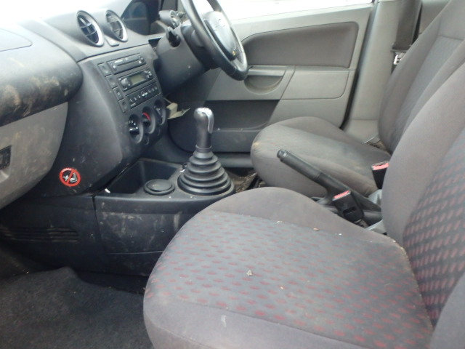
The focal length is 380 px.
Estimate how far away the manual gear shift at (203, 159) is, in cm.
94.0
